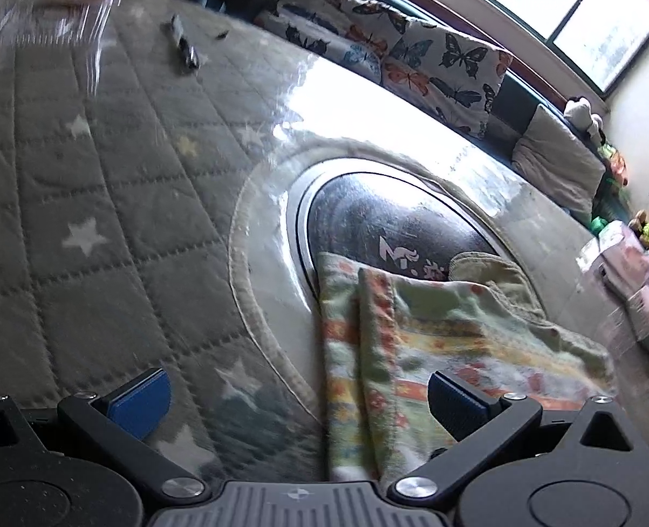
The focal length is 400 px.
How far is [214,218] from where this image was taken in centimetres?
22.3

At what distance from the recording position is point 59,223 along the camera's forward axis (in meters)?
0.170

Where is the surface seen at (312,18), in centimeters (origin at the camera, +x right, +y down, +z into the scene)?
(-3.6, -105.8, 149.8)

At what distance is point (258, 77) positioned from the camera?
369 mm

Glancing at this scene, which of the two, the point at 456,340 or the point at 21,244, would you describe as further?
the point at 456,340

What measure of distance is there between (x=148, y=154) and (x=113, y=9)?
0.291 meters

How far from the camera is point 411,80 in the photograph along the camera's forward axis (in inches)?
64.07

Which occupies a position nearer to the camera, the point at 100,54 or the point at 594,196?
the point at 100,54

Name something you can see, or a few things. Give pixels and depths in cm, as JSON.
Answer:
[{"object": "round table", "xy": [28, 199], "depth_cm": 16.8}]

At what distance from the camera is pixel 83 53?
0.273 metres

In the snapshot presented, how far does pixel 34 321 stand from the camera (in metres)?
0.136

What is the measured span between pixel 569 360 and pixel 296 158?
0.286 meters

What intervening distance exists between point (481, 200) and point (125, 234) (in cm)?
37.9

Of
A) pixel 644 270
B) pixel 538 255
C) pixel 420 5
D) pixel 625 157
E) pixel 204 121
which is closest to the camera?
pixel 204 121

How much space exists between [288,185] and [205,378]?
15.8 centimetres

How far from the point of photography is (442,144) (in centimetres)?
49.0

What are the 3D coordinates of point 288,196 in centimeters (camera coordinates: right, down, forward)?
(-2.4, -4.6, 27.1)

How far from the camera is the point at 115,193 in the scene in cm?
19.9
